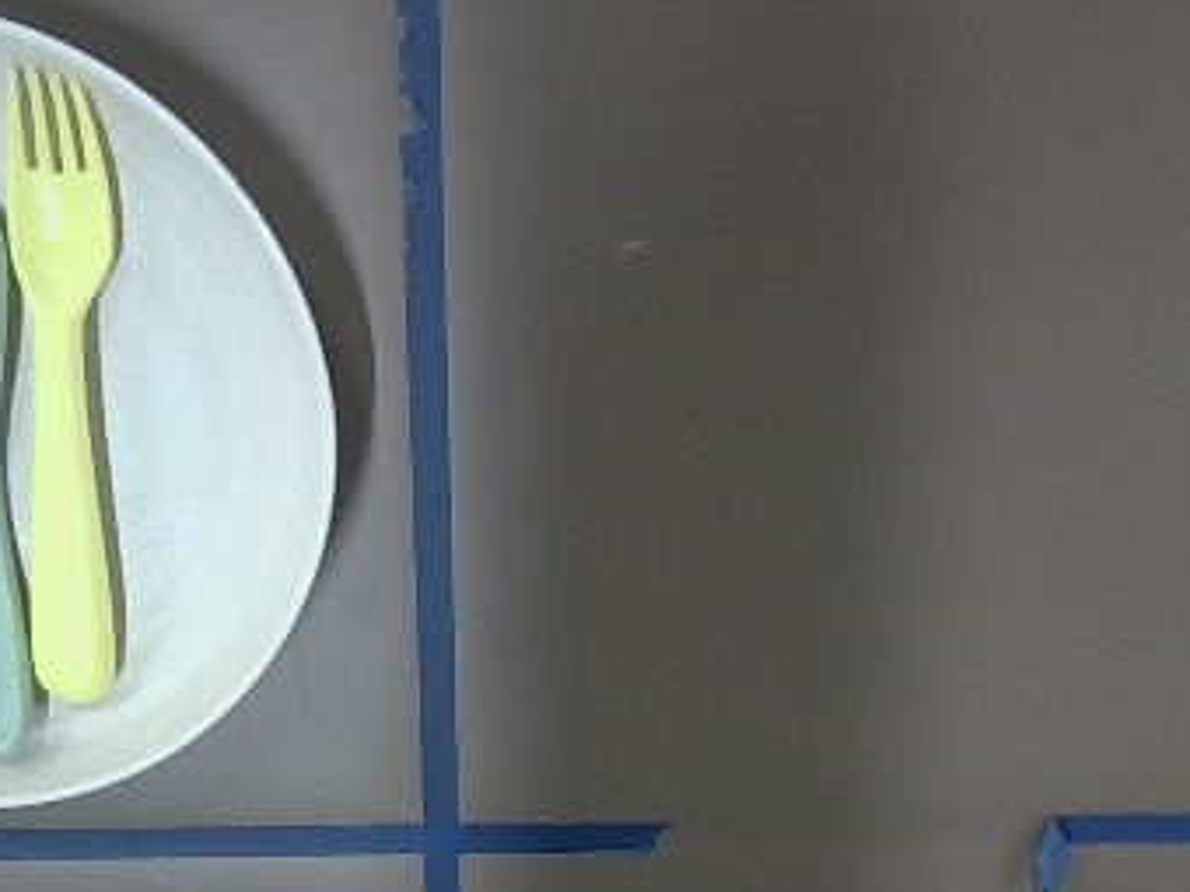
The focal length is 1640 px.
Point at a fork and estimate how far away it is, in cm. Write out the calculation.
Pixel: (57, 145)
Endpoints: (63, 75), (63, 697)
Size in the image = 697 − 75 = 622 px
Actual size ≈ 15.4 cm
Depth = focal length × actual size ÷ size in the image = 1640 × 15.4 ÷ 622 = 40.6 cm
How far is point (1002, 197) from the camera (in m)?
0.388
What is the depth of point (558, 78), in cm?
38.0
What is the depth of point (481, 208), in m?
0.392
